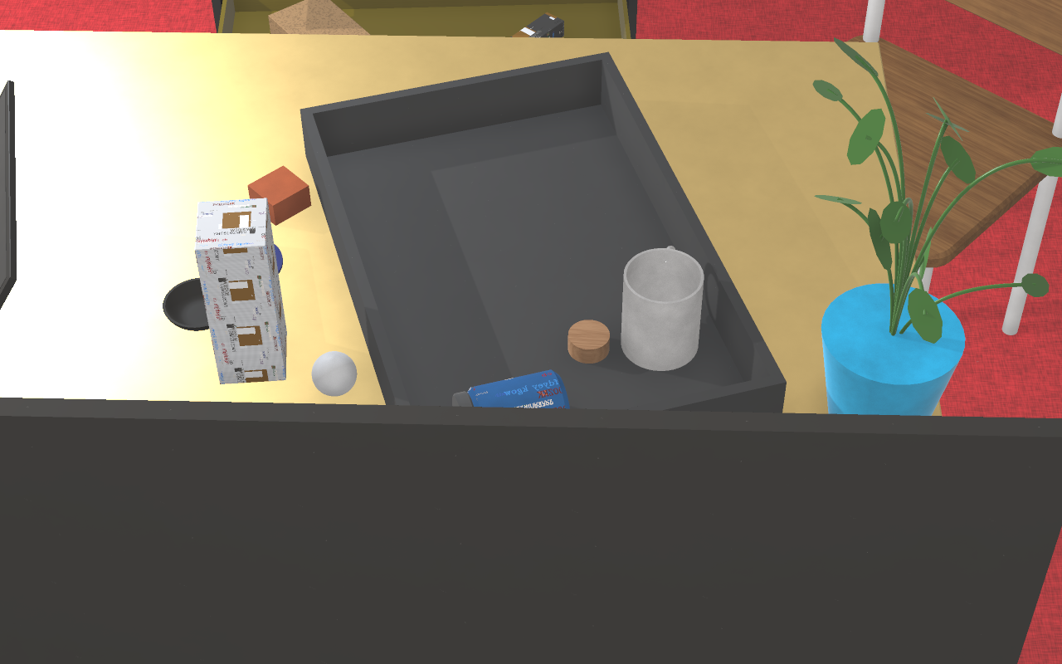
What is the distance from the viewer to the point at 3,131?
2043 mm

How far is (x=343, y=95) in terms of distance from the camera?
236.6cm

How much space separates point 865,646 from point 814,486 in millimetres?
234

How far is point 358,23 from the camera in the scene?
11.590ft

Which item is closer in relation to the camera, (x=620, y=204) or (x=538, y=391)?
(x=538, y=391)

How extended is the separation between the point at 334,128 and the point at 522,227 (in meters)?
0.27

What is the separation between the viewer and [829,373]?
1.88 meters

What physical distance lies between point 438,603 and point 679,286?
56.2 centimetres

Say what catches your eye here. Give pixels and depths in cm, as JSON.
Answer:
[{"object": "cylinder", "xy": [588, 341], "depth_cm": 201.3}, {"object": "ball", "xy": [333, 373], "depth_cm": 195.7}]

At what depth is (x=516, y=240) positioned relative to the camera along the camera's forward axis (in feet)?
7.10

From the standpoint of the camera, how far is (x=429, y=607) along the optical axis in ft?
5.32

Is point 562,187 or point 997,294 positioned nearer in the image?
point 562,187

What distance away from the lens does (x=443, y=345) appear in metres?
2.04

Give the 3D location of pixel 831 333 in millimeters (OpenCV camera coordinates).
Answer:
(311, 1, 1869)

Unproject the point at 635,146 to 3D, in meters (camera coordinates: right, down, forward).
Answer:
(0.129, -0.228, 2.225)

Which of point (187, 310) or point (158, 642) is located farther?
point (187, 310)

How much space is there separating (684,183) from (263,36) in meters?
0.63

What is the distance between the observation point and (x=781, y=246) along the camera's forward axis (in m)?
2.16
